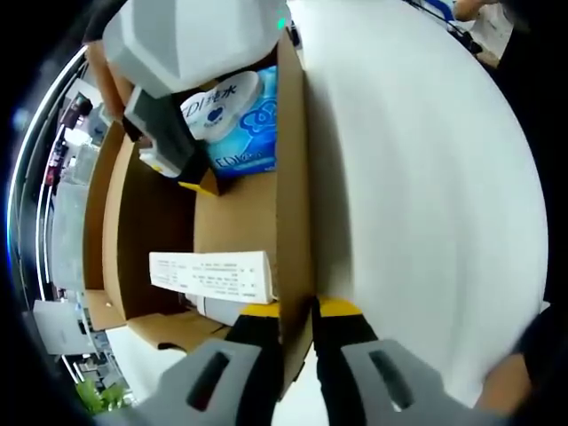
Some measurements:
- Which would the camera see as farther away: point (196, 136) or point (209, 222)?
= point (209, 222)
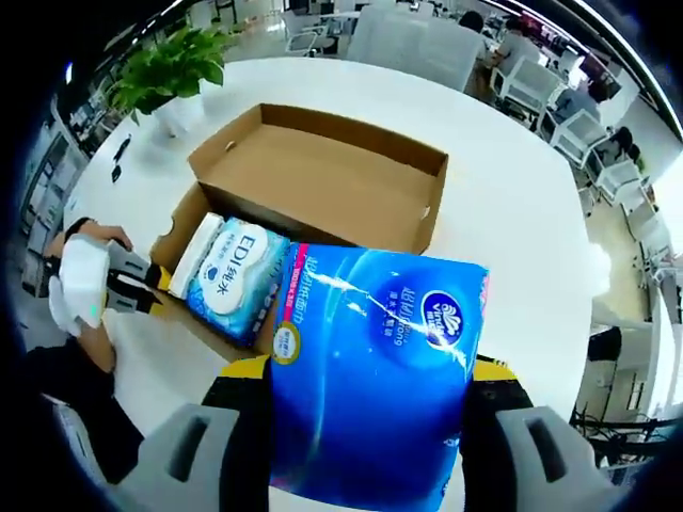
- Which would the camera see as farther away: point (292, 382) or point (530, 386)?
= point (530, 386)
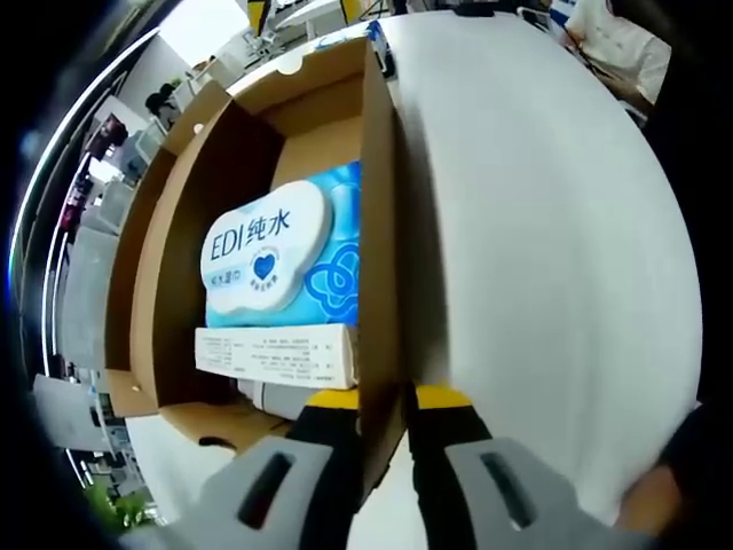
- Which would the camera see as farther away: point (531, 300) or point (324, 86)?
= point (324, 86)
